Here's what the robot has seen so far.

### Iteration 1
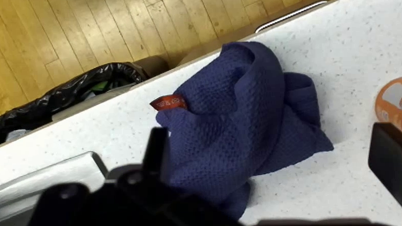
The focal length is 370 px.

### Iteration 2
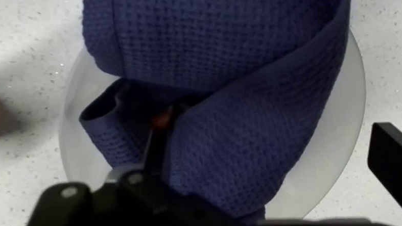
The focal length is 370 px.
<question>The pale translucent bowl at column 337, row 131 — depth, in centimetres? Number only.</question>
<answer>29.1</answer>
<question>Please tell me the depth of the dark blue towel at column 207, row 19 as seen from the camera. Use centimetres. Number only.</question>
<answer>15.6</answer>
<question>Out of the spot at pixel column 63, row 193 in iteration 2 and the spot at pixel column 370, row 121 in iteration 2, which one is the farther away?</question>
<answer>spot at pixel column 370, row 121 in iteration 2</answer>
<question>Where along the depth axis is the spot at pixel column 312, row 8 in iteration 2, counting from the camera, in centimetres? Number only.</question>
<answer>16.0</answer>
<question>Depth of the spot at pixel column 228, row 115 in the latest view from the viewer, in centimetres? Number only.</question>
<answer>16.9</answer>
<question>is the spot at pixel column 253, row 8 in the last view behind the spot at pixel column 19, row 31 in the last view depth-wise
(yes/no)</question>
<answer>no</answer>
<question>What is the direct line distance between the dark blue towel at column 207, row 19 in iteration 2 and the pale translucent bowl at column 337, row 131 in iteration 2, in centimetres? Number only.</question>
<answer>17.8</answer>
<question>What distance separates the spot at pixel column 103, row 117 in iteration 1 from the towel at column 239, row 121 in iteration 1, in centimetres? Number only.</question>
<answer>14.5</answer>
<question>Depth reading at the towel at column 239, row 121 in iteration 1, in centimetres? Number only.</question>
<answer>32.2</answer>
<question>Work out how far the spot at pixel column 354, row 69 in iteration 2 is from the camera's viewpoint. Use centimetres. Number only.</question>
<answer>27.4</answer>
